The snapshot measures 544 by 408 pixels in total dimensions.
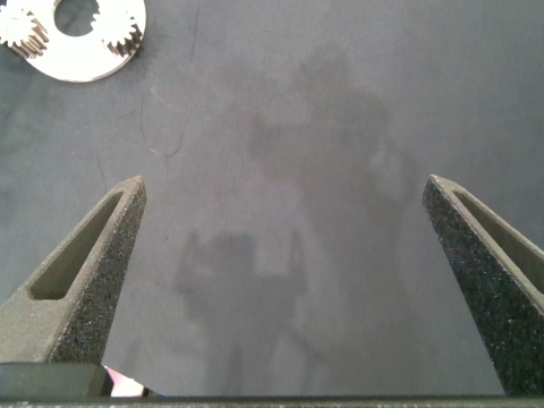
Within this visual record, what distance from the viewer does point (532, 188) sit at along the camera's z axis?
1.373 feet

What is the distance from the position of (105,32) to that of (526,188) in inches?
18.53

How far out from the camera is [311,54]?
0.398m

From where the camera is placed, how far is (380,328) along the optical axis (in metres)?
0.393

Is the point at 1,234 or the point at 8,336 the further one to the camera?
the point at 1,234

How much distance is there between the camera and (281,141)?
1.281 feet

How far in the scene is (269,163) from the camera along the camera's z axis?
388 millimetres

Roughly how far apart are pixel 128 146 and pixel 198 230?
11.3 cm

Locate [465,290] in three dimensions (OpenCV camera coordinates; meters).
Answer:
(0.054, 0.024, 0.105)

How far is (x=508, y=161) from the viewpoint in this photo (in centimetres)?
41.7

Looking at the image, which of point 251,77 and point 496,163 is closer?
point 251,77

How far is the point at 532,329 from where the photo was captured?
0.258ft

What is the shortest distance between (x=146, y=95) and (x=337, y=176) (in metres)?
0.217

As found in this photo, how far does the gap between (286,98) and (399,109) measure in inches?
4.88

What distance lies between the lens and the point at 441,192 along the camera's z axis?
0.117 metres

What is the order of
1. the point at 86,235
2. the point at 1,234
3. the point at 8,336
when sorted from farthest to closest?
the point at 1,234
the point at 86,235
the point at 8,336

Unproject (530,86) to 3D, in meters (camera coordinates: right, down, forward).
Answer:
(0.287, -0.131, 0.424)

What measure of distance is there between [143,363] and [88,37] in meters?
0.337

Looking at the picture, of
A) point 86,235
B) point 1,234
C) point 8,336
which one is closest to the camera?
point 8,336

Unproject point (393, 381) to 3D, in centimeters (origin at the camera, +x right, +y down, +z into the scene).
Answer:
(12.7, 18.6, 39.2)

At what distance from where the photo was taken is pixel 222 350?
373 mm

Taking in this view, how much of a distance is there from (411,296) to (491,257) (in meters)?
0.331

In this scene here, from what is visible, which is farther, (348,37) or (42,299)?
(348,37)
